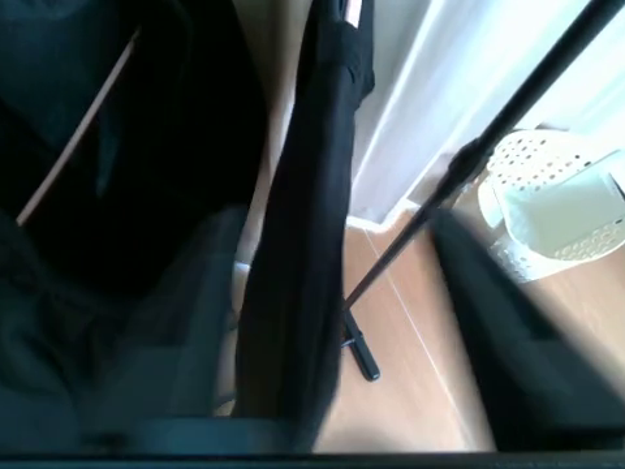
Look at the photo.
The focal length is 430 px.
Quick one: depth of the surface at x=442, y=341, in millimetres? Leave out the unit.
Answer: 1170
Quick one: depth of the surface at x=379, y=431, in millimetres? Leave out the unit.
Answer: 1056
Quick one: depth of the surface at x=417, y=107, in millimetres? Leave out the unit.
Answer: 725
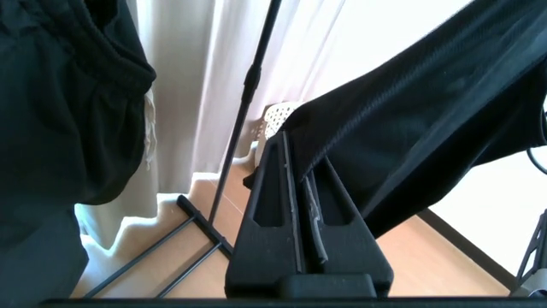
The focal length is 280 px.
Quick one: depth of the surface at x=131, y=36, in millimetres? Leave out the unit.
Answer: 355
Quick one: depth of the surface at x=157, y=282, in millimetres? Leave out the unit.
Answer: 991
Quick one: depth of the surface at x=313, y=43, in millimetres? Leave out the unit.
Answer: 1185
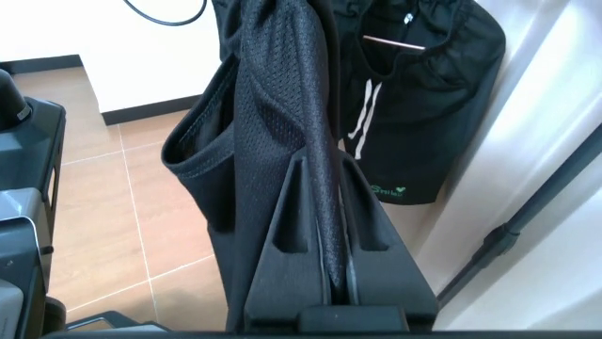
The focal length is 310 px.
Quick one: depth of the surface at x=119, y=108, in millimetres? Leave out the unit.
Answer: 1630
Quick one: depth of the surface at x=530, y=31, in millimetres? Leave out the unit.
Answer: 489
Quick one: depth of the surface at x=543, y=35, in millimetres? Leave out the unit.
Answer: 471
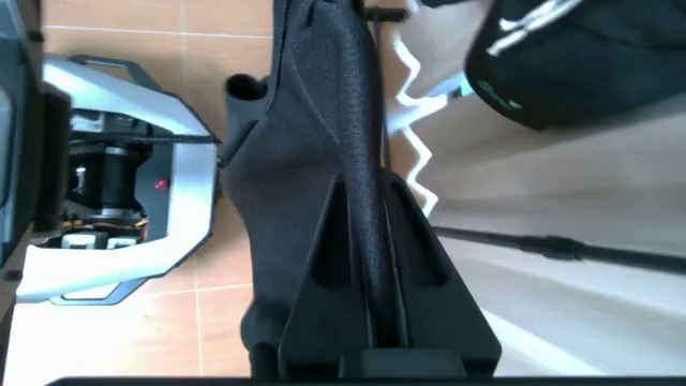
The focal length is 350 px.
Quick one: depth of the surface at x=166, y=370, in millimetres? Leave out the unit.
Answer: 1026
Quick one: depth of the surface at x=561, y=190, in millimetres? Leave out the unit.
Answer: 696
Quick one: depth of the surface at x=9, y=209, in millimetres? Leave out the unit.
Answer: 297
